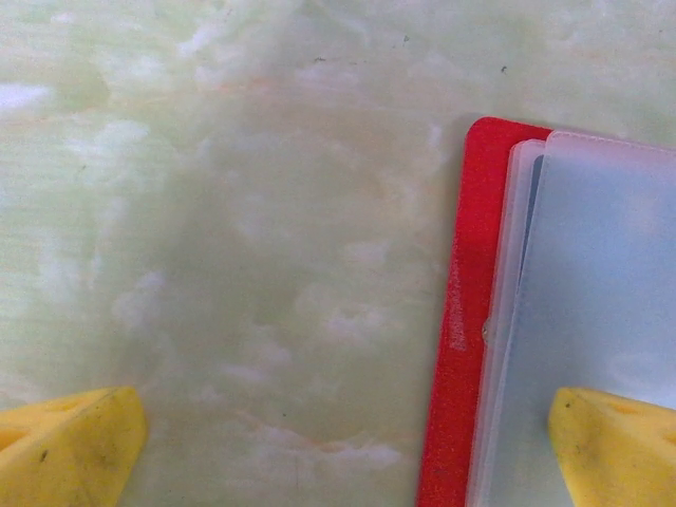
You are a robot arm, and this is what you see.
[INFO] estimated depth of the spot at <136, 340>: 10 cm
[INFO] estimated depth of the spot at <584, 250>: 10 cm
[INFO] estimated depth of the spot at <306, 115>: 11 cm
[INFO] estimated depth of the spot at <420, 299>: 10 cm
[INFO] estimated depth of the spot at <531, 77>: 12 cm
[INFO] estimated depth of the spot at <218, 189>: 10 cm
